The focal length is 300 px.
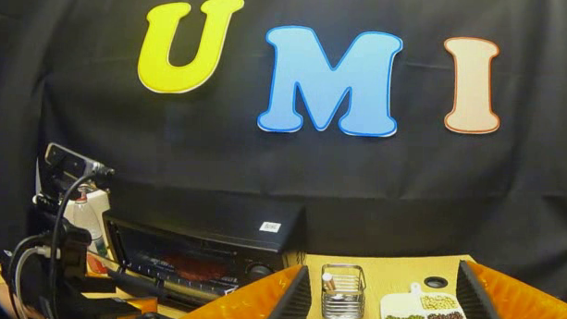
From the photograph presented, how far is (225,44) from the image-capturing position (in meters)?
0.74

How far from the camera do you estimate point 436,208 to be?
66.6 centimetres

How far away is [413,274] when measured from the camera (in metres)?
0.57

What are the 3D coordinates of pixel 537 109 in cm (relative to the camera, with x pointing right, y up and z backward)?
(67.5, 15.4, -57.2)

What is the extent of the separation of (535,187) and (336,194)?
0.55m

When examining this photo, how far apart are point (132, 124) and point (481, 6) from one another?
109.5 cm

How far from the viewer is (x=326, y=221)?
72.3 centimetres

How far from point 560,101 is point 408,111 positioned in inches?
18.49

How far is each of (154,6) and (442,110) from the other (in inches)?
36.82

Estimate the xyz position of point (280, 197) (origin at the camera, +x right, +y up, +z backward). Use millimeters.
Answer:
(-10, -107, -741)

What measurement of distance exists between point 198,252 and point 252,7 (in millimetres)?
685

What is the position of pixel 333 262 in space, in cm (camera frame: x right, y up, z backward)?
(10.6, -28.2, -67.2)

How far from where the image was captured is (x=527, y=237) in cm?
59.1

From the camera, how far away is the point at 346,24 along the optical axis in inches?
26.71

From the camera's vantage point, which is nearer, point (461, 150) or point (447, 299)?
point (447, 299)

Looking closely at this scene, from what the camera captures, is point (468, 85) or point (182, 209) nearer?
point (182, 209)

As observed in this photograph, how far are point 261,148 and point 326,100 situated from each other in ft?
0.69

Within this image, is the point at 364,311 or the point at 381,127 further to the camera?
the point at 381,127

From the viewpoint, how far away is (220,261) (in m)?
0.41

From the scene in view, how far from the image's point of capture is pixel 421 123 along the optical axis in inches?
26.06

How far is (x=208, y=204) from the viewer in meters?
0.56
